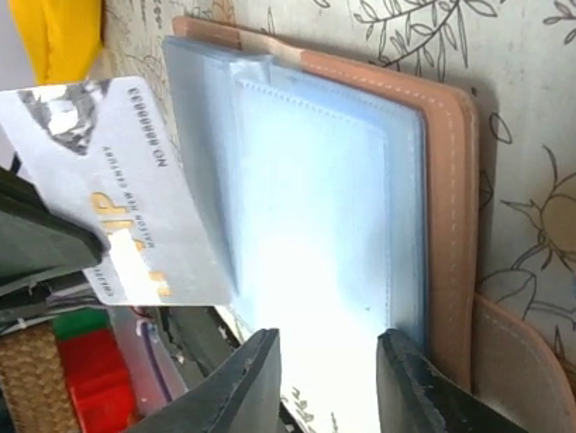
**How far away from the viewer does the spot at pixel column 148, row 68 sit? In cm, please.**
29.9

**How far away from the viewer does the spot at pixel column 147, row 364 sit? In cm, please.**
62.8

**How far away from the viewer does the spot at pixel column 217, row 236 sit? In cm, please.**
22.6

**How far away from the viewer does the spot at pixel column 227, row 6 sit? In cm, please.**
19.3

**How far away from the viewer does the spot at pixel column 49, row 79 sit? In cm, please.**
37.6

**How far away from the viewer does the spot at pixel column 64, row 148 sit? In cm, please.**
19.2

